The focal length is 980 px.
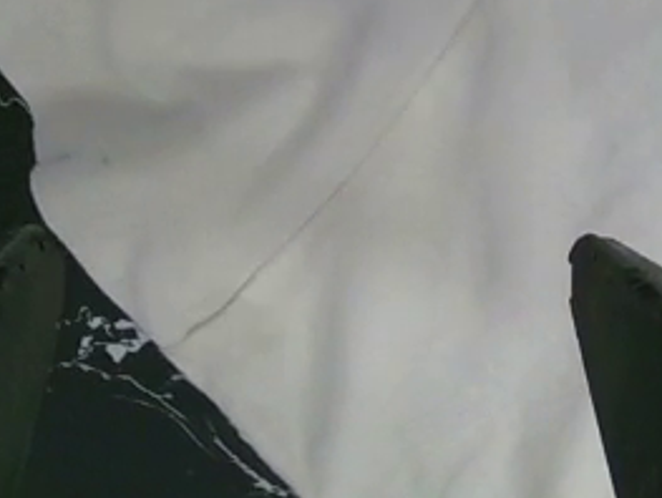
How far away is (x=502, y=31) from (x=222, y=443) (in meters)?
0.15

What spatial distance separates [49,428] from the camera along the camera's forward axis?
11.86 inches

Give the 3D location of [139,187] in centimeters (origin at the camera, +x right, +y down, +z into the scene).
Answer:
(-4.7, -1.5, 23.9)

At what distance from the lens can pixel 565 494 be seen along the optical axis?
0.887 feet

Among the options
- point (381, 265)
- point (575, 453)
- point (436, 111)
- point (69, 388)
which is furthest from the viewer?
point (69, 388)

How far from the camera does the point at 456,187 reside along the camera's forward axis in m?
0.23

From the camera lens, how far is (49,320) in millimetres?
145

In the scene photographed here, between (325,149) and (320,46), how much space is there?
2.5cm

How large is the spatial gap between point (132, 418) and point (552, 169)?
0.478 ft

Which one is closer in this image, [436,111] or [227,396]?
[436,111]

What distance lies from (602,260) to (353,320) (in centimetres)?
11.9

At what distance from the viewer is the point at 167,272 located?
0.25 metres

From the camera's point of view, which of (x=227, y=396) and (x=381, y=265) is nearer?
(x=381, y=265)

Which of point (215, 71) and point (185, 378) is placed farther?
point (185, 378)

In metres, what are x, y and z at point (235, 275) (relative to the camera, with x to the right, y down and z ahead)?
(-0.024, 0.006, 0.249)

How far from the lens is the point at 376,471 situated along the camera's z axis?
0.28 metres

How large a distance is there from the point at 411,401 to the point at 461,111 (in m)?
0.09

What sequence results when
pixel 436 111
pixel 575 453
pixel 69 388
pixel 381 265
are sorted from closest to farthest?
pixel 436 111 < pixel 381 265 < pixel 575 453 < pixel 69 388

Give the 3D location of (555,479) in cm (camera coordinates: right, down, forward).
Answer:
(5.9, 6.0, 26.8)

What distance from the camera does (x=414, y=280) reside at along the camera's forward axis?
244mm

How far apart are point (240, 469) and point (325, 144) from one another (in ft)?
0.37

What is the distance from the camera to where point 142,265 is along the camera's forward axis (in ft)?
0.80

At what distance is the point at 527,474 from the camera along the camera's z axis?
0.27m
